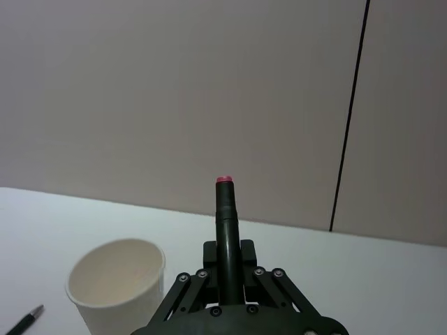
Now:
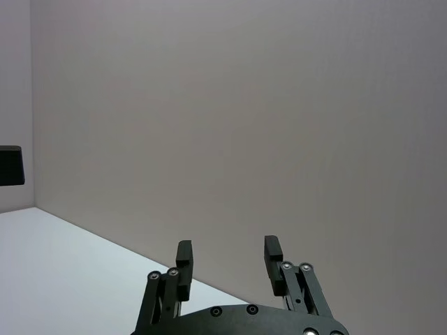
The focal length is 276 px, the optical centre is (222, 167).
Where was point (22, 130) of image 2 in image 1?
out of view
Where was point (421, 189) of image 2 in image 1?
[275, 93]
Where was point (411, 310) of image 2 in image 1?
[280, 179]
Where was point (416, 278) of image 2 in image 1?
[281, 157]
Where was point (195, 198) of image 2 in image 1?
[111, 133]
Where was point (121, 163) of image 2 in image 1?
[28, 114]
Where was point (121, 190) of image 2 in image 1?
[38, 140]
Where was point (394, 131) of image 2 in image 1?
[251, 49]
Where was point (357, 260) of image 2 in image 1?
[244, 154]
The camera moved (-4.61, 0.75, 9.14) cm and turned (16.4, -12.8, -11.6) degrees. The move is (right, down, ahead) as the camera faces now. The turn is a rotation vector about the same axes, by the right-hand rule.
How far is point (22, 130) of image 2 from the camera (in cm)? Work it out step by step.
Match in image 1: out of view, so can't triangulate
Estimated depth ≈ 71.5 cm
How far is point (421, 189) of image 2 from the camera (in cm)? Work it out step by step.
Match in image 1: (275, 93)
Lens distortion: small
Without the rotation = (275, 93) rotated by (-16.4, 12.8, 11.6) degrees = (347, 190)
Parallax in x = 347 - 421 = -74 px
Pixels from centre = 347 - 222 = 125 px
Depth = (focal length * move right - pixels from centre * move ahead) / parallax = (276 * (-4.61) - 125 * 9.14) / (-74) = (-1272.36 - 1142.5) / (-74) = -2414.86 / (-74) = 32.6 cm
